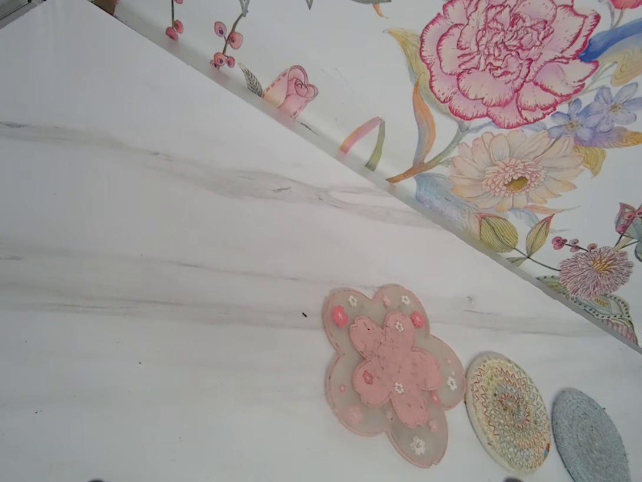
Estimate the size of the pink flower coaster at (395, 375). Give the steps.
Actual span ≈ 14.4 cm
Opposite edges: (390, 285), (398, 451)
Span in the image = √((398 − 390)² + (451 − 285)²) = 166 px
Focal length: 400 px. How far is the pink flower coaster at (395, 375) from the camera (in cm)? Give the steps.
Depth = focal length × actual span ÷ span in the image = 400 × 14.4 ÷ 166 = 34.7 cm
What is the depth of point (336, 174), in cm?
43.9
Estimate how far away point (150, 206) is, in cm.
32.2
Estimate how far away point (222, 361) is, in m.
0.290
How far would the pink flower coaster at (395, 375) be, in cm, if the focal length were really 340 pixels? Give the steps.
Depth = focal length × actual span ÷ span in the image = 340 × 14.4 ÷ 166 = 29.5 cm
